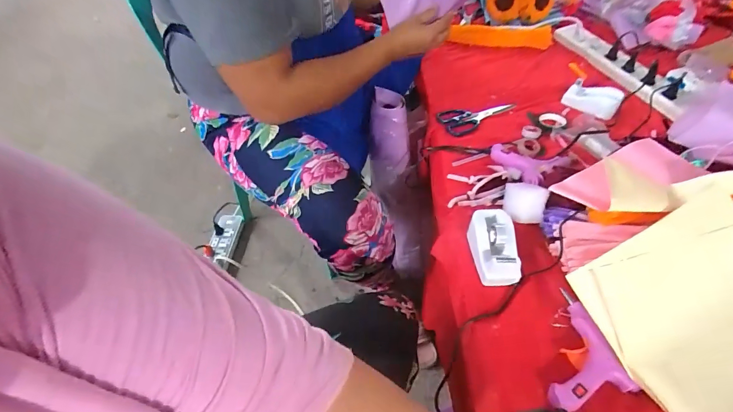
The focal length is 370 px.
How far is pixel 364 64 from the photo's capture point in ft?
2.297

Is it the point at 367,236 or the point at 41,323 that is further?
the point at 367,236

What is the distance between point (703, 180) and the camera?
1.598 ft

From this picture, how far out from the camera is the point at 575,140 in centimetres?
65.8

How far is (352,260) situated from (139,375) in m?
0.472

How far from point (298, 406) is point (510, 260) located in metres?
0.336

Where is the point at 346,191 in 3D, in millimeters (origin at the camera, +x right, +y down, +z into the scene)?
(-34, -25, 623)

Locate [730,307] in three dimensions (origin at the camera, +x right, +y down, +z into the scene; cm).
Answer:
(40.3, 11.2, 40.6)

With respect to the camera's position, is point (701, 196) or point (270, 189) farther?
point (270, 189)

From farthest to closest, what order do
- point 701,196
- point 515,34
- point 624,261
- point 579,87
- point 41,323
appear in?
point 515,34 > point 579,87 > point 701,196 > point 624,261 > point 41,323

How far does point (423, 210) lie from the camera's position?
87.3 centimetres

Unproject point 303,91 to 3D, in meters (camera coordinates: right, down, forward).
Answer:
(-0.103, -0.188, 0.605)

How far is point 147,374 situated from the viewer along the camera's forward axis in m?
0.175

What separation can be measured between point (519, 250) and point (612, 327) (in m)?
0.134

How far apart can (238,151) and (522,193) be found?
1.642 ft

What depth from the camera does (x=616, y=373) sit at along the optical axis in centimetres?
39.8

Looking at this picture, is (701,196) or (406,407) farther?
(701,196)

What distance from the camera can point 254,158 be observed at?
681 millimetres

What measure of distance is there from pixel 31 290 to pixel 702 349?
56.0 centimetres

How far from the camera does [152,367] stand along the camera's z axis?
0.177 meters

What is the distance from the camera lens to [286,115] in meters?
0.634

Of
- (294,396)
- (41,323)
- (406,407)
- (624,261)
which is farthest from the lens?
(624,261)

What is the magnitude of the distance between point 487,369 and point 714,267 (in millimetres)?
290
